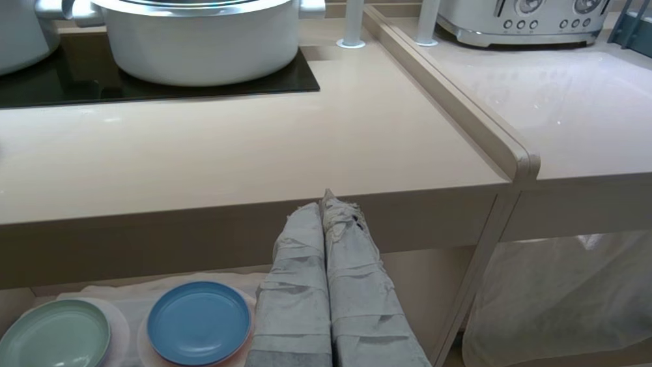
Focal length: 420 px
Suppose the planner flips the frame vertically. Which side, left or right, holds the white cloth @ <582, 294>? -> right
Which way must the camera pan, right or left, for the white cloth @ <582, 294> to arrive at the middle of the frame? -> right
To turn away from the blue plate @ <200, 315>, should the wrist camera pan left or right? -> right
